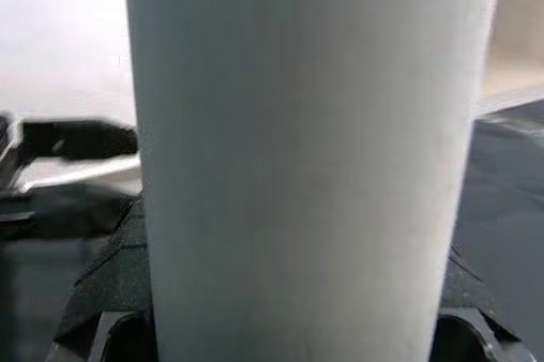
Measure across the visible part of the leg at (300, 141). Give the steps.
True size ≈ 4.1 cm
Opposite edges: (140, 141), (469, 141)
Size in pixels = 469 − 140 = 329 px
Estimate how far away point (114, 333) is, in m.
0.059
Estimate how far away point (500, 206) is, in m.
0.411
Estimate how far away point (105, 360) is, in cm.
5.7
